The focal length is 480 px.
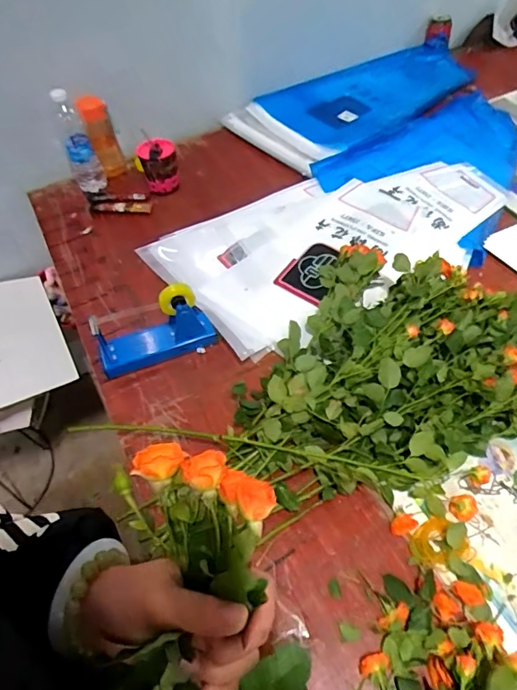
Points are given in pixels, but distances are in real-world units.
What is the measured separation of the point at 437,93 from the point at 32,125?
1.015 meters

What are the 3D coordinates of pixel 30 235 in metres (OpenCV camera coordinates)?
(-0.609, -0.292, 1.275)

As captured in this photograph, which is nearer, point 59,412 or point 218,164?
point 218,164

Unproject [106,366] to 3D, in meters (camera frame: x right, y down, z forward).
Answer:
(-0.265, 0.037, 0.835)

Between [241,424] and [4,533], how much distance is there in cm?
41.8

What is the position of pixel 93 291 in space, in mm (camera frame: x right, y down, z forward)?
(-325, -106, 943)

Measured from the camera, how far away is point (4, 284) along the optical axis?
4.410ft

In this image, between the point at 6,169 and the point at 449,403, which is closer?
the point at 449,403

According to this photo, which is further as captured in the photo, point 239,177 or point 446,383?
point 239,177

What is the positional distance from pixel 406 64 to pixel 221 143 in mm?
617

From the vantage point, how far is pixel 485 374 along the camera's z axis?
69.0 cm

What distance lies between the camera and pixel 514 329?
2.517 feet

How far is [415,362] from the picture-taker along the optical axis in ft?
2.341

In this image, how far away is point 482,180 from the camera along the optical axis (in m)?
1.061

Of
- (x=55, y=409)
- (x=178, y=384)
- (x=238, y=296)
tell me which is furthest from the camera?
(x=55, y=409)

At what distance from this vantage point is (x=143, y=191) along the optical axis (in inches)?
44.24

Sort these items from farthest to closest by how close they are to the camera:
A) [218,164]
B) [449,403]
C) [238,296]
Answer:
[218,164] → [238,296] → [449,403]

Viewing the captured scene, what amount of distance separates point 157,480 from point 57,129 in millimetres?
1013

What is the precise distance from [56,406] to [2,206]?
789 millimetres

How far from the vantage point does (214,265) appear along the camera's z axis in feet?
3.289

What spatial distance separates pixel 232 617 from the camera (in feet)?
0.901

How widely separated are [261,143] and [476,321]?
0.699 m

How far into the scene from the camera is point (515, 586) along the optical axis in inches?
24.34
